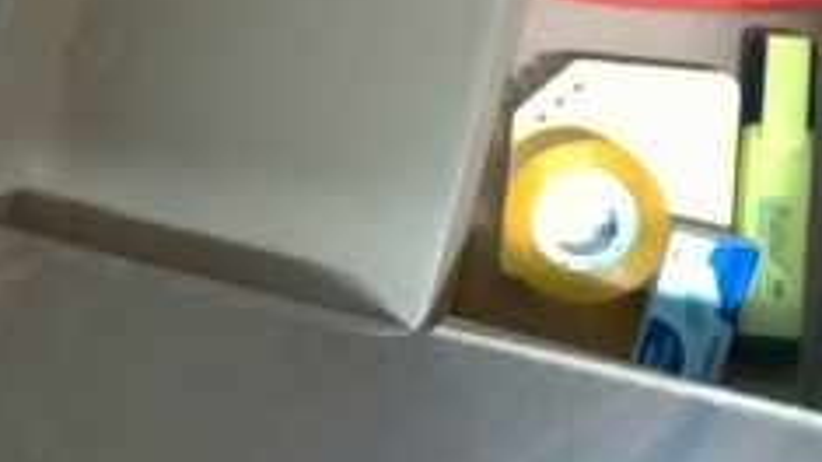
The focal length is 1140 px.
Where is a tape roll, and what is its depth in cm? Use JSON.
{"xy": [582, 204], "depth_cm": 39.5}
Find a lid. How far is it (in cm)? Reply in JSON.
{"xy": [250, 15], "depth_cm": 33.1}
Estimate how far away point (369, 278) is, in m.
0.32
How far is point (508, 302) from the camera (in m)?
0.41
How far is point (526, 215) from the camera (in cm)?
39.3
